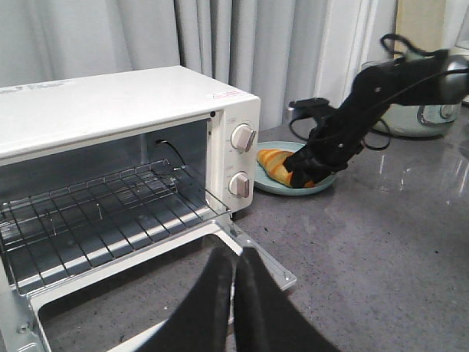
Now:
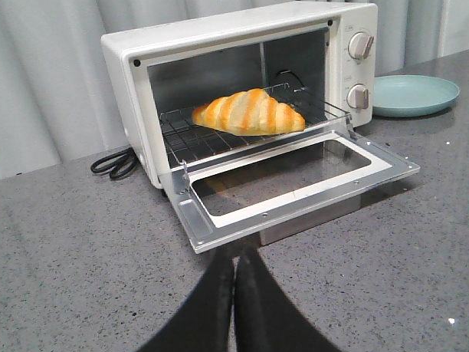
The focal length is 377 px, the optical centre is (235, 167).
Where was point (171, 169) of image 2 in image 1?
[10, 287]
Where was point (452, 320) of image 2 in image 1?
out of view
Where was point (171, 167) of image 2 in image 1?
[11, 283]
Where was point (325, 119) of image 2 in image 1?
[206, 205]
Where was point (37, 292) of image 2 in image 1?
out of view
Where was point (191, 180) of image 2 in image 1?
[37, 306]
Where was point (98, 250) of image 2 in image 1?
out of view
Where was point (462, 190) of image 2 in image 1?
[334, 297]
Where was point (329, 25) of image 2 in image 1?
[211, 116]
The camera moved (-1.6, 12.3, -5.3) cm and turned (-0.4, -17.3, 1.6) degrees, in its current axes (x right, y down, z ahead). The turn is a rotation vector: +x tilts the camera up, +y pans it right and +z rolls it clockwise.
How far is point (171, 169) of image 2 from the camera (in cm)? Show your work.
Same point in image 1: (10, 287)
Lens distortion: small
Corrected for the turn = (10, 287) rotated by (0.4, 17.3, -1.6) degrees = (147, 274)
Shift in y = 274 - 169 = 105 px
Pixels from centre = 274 - 167 = 107 px
Depth = (focal length × move down - pixels from centre × move ahead) / shift = (377 × 12.3 - 107 × (-5.3)) / 105 = (4637.1 - (-567.1)) / 105 = 5204.2 / 105 = 49.6 cm
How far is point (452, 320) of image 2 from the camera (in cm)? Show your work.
Same point in image 1: out of view, so can't triangulate
Estimated depth ≈ 30.7 cm
